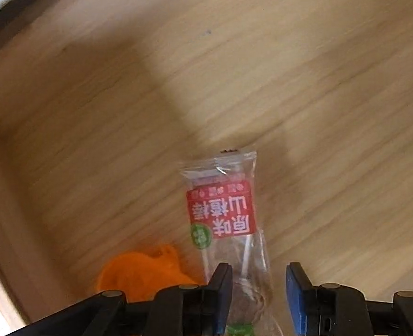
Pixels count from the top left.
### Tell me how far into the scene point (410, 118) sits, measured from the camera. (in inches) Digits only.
6.9

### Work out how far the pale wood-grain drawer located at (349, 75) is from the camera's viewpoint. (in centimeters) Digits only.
17.8

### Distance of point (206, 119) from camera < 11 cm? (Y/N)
N

